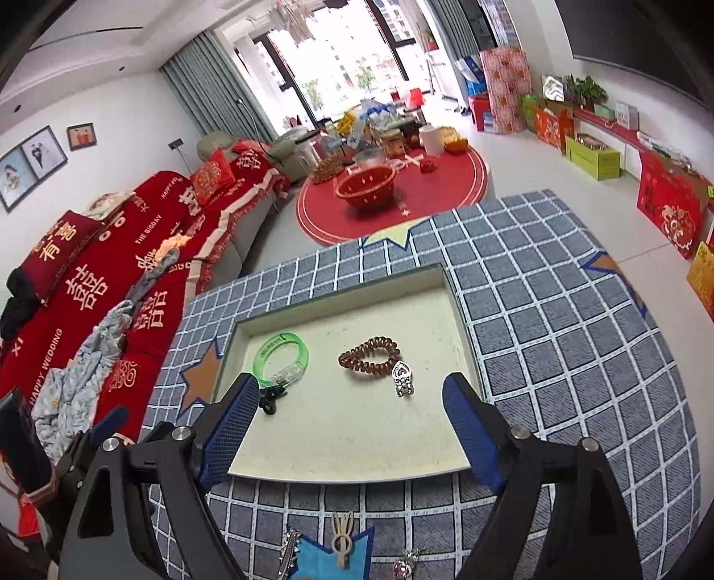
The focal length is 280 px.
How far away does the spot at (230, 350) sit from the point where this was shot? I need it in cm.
~35.0 cm
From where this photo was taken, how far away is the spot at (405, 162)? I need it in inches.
~34.6 in
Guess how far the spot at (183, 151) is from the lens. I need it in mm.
~2257 mm
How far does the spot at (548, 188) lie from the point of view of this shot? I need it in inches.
~44.9 in
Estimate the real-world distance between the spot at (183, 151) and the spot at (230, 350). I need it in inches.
~120.9 in
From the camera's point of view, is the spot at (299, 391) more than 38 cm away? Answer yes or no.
No
